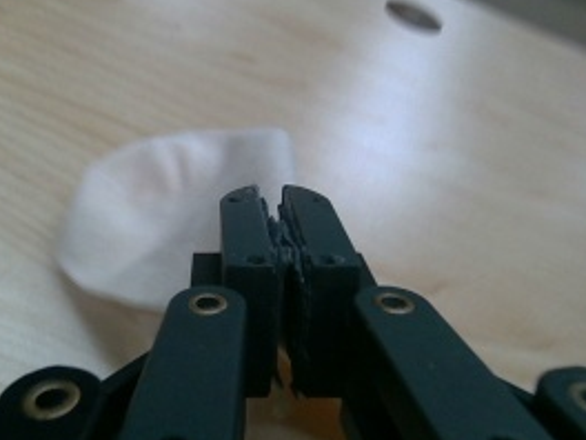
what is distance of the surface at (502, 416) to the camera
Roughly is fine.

about 6cm

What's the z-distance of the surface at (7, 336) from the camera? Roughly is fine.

about 14cm

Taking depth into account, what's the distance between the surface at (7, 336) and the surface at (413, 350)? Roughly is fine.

about 13cm

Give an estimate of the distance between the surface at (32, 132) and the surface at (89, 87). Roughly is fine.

about 4cm

